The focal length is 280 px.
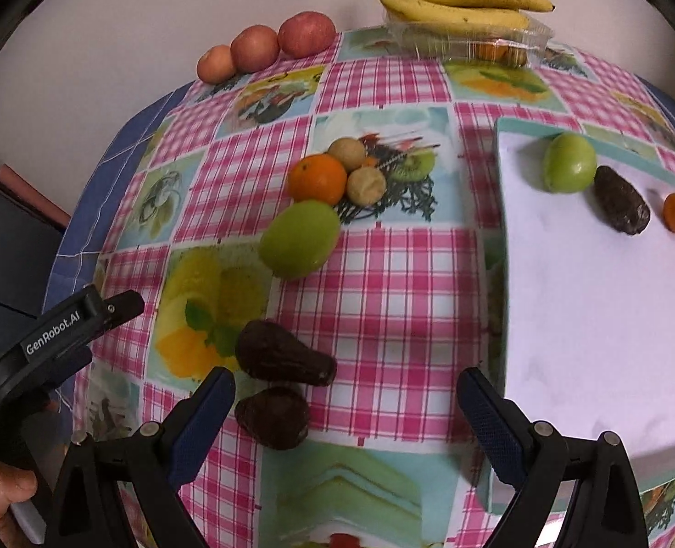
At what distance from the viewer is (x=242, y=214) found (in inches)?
8.34

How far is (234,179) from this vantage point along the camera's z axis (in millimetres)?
232

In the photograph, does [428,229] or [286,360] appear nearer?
[286,360]

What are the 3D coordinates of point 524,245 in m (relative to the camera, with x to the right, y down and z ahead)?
(0.111, -0.019, 0.141)

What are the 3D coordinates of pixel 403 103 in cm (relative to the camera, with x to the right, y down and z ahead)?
(5.6, -14.8, 20.6)

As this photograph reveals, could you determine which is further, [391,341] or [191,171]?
[191,171]

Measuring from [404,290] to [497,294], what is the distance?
0.055 meters

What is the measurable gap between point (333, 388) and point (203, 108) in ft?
1.288

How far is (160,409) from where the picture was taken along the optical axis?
0.170 metres

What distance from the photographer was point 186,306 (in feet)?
0.643

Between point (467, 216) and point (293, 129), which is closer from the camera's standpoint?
point (467, 216)

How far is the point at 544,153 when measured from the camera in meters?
0.151

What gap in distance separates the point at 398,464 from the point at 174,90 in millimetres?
692

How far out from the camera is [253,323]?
141 mm

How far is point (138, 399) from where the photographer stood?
17.9 cm

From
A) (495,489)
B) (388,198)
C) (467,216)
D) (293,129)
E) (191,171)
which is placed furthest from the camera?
(191,171)

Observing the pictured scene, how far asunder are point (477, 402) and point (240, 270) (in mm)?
168

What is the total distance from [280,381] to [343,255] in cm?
8.4

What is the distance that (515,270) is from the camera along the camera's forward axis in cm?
13.8

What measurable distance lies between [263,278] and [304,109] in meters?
0.172

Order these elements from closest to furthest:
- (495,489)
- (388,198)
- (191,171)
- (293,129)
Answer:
1. (495,489)
2. (388,198)
3. (293,129)
4. (191,171)

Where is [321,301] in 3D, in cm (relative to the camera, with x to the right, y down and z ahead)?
(-0.9, 1.6, 16.7)

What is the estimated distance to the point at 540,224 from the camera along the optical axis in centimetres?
14.2
